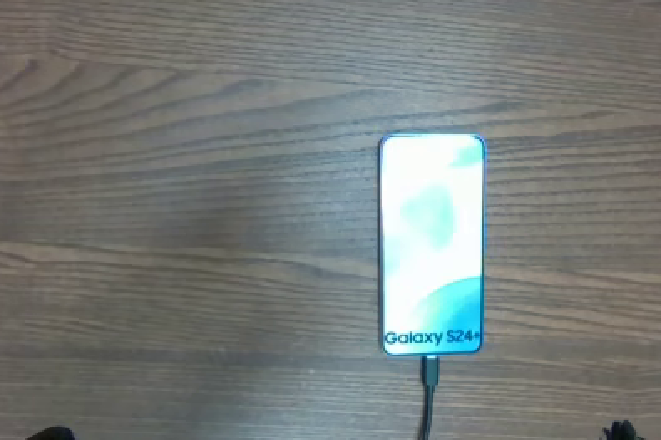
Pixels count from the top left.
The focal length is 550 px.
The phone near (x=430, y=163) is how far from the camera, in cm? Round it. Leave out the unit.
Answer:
38
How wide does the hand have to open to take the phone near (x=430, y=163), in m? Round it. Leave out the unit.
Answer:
0.07
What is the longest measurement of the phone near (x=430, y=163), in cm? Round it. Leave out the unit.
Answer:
16
